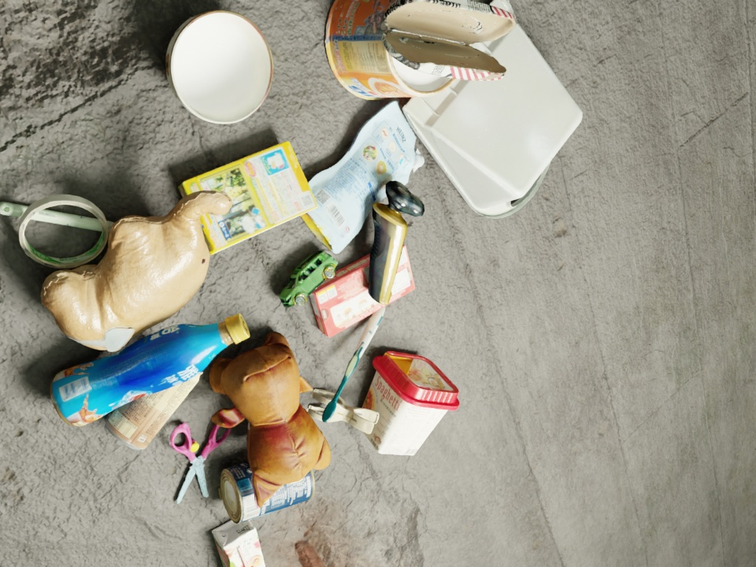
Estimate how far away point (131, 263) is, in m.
0.733
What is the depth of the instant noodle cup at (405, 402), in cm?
106.2
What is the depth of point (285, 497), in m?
0.946
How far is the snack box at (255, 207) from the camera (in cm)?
83.9
